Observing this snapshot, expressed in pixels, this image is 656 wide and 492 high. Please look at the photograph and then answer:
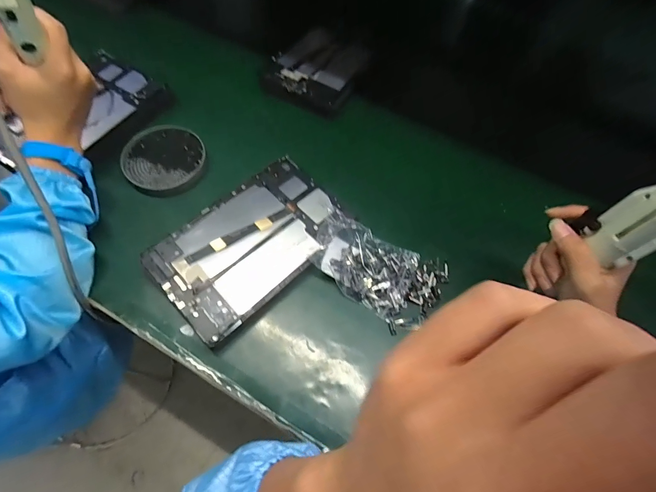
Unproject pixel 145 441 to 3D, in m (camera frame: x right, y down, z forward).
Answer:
(-0.530, 0.568, 1.002)

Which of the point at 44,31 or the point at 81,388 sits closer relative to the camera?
the point at 44,31

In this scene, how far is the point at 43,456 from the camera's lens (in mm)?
969

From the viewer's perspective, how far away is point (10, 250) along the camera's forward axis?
36.8 centimetres

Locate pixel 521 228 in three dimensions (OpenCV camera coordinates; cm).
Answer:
(29.2, -2.6, 52.1)

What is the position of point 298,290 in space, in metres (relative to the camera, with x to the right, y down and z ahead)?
(-0.039, 0.058, 0.453)

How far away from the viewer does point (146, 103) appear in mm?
544

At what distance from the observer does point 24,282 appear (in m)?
0.357

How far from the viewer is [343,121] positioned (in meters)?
0.588

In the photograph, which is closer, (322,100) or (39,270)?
(39,270)

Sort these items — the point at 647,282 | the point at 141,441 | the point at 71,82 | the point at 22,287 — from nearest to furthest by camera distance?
the point at 22,287, the point at 71,82, the point at 647,282, the point at 141,441

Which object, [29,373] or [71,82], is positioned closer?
[71,82]

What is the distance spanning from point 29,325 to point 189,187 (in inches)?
9.71

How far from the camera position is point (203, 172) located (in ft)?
1.659

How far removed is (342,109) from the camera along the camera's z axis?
59.3cm

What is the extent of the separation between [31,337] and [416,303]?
1.431 feet

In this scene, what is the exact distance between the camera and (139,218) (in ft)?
1.552

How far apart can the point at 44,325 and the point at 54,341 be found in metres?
0.029

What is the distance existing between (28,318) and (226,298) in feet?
0.663

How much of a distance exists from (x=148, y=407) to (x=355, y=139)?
0.990 meters

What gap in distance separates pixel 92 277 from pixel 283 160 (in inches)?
11.35

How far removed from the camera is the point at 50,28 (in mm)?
369

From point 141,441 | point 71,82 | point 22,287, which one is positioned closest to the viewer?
point 22,287
